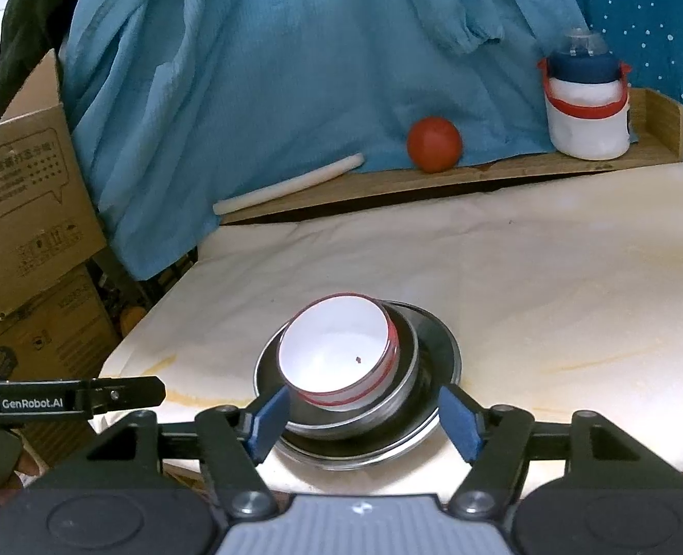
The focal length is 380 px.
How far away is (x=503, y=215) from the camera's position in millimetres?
403

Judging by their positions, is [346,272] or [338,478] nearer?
[338,478]

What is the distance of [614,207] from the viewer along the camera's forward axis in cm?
33.4

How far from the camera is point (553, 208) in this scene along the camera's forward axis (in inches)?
14.79

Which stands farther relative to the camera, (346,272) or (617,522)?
(346,272)

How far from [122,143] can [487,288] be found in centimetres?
40.2

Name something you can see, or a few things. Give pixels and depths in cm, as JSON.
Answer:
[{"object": "round steel plate", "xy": [444, 348], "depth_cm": 24.2}, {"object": "steel bowl", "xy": [400, 379], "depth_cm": 21.5}]

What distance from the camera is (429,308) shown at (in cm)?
31.0

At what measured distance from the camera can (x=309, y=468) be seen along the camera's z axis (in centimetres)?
22.4

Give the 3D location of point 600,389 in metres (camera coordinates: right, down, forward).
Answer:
(0.169, 0.072, 0.197)

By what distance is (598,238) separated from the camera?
1.084 ft

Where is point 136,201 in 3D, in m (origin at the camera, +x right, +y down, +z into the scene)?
(-0.251, -0.094, 0.409)

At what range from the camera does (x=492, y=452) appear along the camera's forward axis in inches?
2.61

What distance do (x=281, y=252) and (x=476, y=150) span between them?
26.3cm

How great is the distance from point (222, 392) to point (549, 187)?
399 millimetres

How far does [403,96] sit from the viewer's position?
1.345 ft

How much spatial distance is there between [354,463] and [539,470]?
0.339ft
